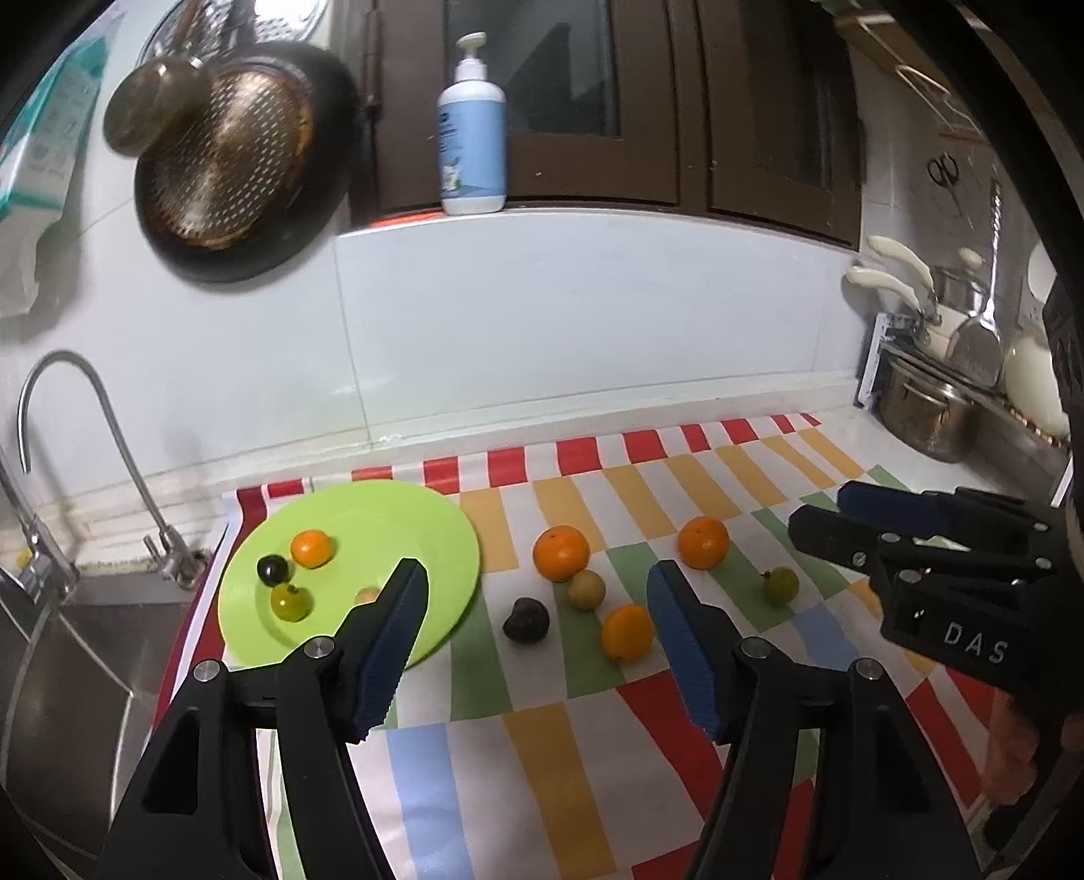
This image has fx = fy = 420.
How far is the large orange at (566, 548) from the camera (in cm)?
29.5
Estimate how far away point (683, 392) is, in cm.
45.3
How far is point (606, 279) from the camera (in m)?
0.369
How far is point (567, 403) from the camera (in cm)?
42.4
